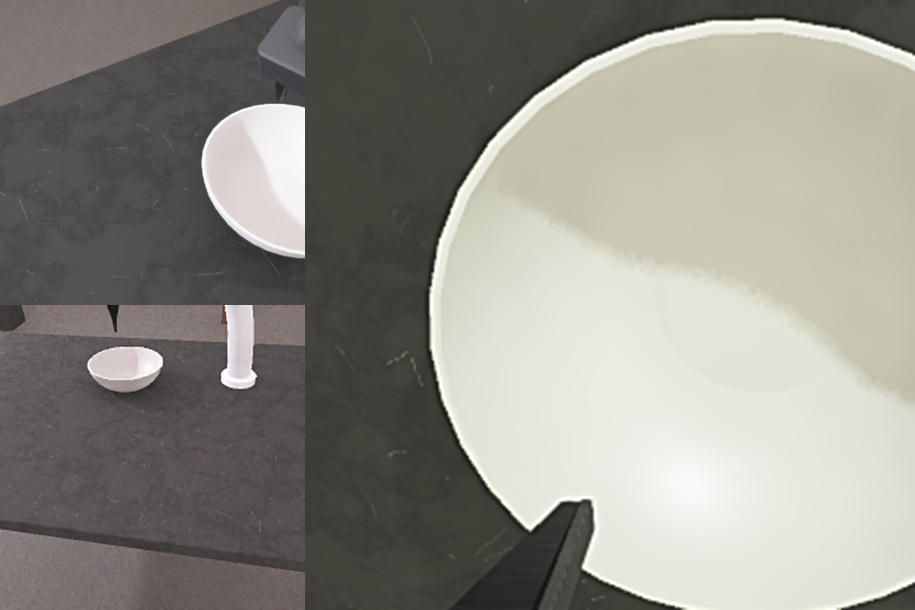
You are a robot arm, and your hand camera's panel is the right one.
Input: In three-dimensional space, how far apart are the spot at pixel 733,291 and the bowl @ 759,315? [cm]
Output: 1.3 centimeters
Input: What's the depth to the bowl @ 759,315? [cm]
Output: 27.8 centimeters
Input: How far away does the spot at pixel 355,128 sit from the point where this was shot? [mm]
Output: 288 millimeters
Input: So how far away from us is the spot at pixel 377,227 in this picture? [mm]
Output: 301 millimeters
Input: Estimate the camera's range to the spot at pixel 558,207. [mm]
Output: 255 millimeters
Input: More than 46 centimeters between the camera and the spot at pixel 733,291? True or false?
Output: false
